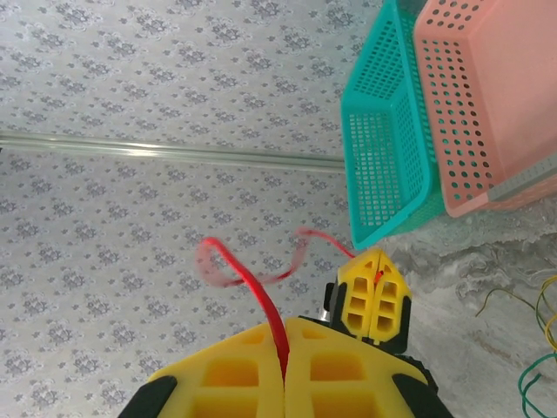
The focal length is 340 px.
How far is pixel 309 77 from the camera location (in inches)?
27.74

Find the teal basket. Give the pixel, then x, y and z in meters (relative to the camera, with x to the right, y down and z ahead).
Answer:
[387, 131], at (0.223, -0.162, 0.701)

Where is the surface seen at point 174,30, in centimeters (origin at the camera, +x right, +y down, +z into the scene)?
(-18.8, -32.1, 60.3)

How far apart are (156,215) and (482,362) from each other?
733 millimetres

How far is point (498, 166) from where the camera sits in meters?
0.410

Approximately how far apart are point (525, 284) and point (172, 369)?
0.428 m

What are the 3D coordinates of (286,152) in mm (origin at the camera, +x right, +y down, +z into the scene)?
(20, -158, 954)

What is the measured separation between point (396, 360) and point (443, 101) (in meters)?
0.450

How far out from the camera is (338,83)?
720 millimetres

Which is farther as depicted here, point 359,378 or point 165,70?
point 165,70

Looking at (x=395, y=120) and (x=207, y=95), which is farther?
(x=207, y=95)

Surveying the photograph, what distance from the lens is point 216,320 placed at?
771mm

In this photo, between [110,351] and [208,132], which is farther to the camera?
[208,132]

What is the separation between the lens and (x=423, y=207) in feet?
1.452

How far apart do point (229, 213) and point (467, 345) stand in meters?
0.601

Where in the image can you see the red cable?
(261, 300)

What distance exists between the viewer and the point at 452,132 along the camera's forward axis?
42.4 centimetres

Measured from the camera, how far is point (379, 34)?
576 mm

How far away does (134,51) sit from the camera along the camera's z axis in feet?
2.116
